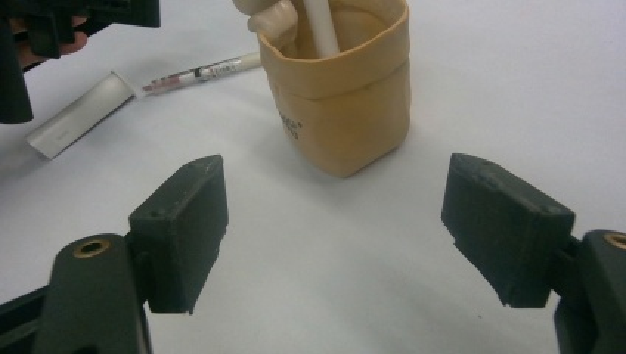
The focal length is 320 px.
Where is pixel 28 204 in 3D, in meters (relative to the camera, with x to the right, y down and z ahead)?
(-0.206, 0.020, 0.231)

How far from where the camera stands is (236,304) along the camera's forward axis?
15.1 centimetres

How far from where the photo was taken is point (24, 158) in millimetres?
270

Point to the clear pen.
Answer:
(197, 75)

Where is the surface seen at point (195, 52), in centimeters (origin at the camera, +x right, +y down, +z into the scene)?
(-11.9, -12.7, 32.6)

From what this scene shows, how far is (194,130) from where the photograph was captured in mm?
244

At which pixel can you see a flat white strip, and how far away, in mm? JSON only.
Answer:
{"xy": [78, 112], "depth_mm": 265}

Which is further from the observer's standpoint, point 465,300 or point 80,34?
point 80,34

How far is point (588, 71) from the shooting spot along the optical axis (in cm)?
19.3

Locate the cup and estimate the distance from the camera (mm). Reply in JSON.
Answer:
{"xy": [347, 96], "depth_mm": 139}

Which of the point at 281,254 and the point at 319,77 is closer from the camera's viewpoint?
the point at 319,77

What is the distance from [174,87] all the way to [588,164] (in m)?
0.30

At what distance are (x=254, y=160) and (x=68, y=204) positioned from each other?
137mm

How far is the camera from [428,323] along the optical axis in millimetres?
129

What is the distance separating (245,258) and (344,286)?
2.10 inches

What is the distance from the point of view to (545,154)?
6.50 inches

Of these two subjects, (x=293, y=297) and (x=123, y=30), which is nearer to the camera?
(x=293, y=297)

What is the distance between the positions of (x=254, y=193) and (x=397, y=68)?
10.5cm

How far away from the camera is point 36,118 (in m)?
0.31

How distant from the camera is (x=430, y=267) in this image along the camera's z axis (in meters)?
0.14
